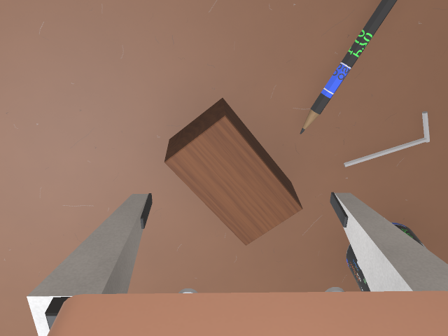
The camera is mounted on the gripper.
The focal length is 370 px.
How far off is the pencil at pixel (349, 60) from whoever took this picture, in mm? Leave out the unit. 258
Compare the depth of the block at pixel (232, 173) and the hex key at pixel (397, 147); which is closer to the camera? block
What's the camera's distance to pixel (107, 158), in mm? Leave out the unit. 292
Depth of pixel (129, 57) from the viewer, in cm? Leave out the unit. 26
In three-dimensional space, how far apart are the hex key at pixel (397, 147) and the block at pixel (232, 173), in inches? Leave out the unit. 6
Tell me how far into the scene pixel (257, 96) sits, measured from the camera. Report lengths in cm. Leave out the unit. 28
